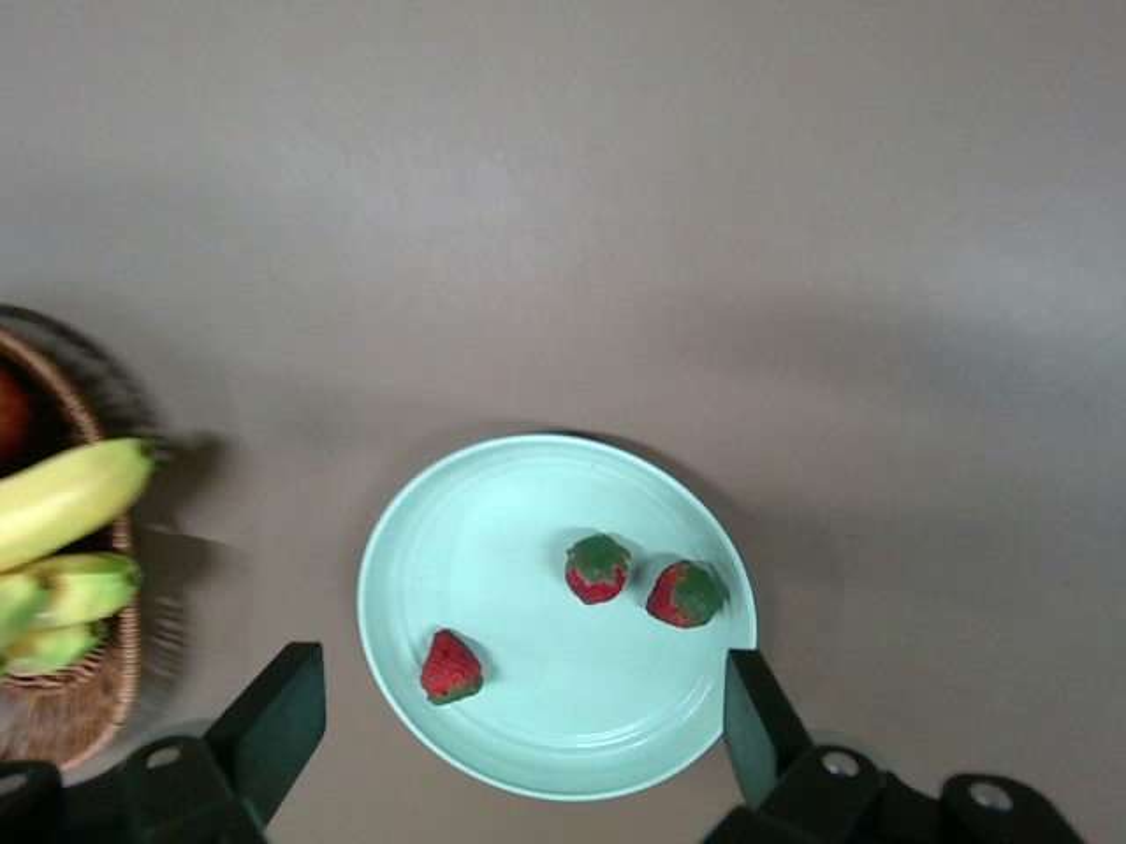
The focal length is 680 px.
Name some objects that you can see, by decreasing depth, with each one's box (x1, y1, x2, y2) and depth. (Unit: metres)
- brown wicker basket: [0, 325, 141, 770]; 0.406 m
- light turquoise plate: [357, 434, 757, 800]; 0.365 m
- red strawberry: [420, 629, 484, 705]; 0.350 m
- yellow banana: [0, 622, 107, 675]; 0.349 m
- red apple: [0, 362, 33, 473]; 0.342 m
- yellow banana: [18, 552, 141, 628]; 0.325 m
- red strawberry: [565, 535, 630, 605]; 0.323 m
- red strawberry: [646, 561, 723, 628]; 0.311 m
- yellow banana: [0, 573, 49, 649]; 0.309 m
- yellow banana: [0, 438, 153, 571]; 0.308 m

